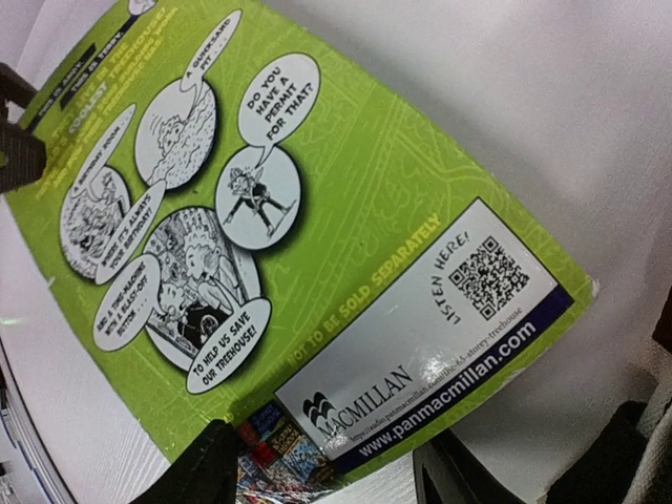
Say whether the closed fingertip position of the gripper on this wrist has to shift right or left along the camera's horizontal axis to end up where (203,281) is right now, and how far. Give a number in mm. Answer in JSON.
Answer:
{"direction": "left", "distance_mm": 36}

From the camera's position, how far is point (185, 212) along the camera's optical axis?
3.73 inches

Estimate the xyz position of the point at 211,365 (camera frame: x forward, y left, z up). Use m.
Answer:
(0.092, 0.032, -0.031)

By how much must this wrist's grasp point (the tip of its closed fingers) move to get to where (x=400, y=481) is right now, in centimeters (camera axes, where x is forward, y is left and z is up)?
(0.3, -2.0, -2.1)

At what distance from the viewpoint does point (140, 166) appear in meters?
0.101

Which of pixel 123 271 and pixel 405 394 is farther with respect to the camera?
pixel 123 271

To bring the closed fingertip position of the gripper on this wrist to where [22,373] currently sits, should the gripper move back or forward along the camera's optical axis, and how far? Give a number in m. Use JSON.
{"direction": "forward", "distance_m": 0.182}

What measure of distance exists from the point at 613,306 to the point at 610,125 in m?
0.046

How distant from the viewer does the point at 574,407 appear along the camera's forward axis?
0.074 metres

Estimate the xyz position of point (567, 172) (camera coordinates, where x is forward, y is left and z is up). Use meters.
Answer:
(0.075, -0.059, 0.020)

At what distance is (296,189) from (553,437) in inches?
3.74

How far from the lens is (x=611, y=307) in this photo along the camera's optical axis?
0.071m

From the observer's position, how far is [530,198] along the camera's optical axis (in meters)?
0.080

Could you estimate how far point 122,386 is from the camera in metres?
0.104

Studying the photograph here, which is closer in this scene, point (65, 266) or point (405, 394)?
point (405, 394)

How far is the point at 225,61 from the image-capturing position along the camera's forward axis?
0.300 ft

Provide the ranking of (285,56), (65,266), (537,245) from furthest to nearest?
1. (65,266)
2. (285,56)
3. (537,245)

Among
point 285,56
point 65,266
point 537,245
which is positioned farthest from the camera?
point 65,266

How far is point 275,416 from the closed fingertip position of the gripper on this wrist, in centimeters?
2.0

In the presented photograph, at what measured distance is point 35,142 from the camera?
0.104m

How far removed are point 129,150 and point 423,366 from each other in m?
0.107

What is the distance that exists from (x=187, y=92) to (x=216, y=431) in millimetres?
94

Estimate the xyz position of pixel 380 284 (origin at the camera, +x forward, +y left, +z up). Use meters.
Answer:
(0.076, -0.011, -0.007)

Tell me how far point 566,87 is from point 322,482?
121 mm

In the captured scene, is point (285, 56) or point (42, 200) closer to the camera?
point (285, 56)

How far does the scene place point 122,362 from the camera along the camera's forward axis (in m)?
0.104

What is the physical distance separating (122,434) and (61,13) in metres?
0.365
